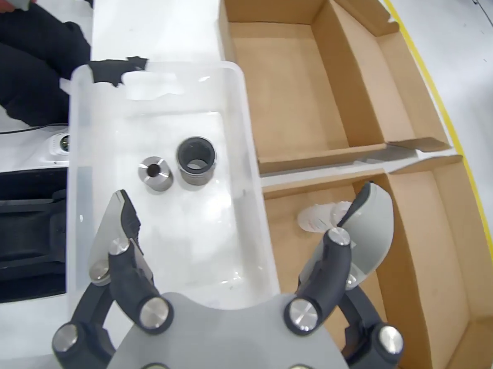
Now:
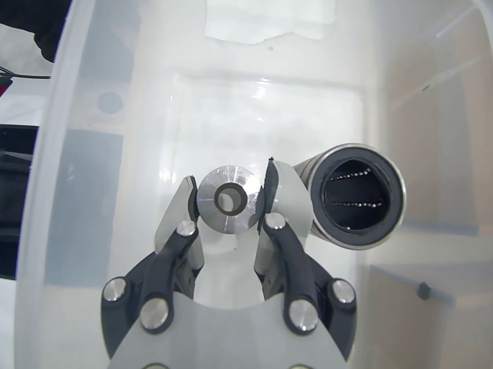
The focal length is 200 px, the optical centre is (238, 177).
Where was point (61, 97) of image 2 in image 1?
[74, 135]
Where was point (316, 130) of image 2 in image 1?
[199, 135]
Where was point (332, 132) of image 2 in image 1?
[208, 134]
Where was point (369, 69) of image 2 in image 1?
[216, 100]
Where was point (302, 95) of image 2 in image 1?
[189, 118]
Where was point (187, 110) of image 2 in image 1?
[126, 136]
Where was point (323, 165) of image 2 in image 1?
[181, 146]
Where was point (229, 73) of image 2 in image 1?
[147, 113]
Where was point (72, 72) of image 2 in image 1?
[76, 127]
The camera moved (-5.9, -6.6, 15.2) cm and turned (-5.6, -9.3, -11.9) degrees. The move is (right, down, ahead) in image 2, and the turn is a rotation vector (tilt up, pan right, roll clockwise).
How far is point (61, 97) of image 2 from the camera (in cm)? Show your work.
Same point in image 1: (74, 135)
Lens distortion: too large to triangulate
Estimated depth ~ 6.8 cm
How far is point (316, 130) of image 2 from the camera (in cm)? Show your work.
Same point in image 1: (199, 135)
Lens distortion: small
Corrected for the turn = (199, 135) rotated by (5.6, 9.3, 11.9) degrees = (243, 111)
Disparity in x = 243 - 316 = -73 px
Pixels from centre = 243 - 238 = 5 px
Depth = (focal length * move right - pixels from centre * move ahead) / disparity = (200 * (-5.9) - 5 * 15.2) / (-73) = (-1180 - 76) / (-73) = -1256 / (-73) = 17.2 cm
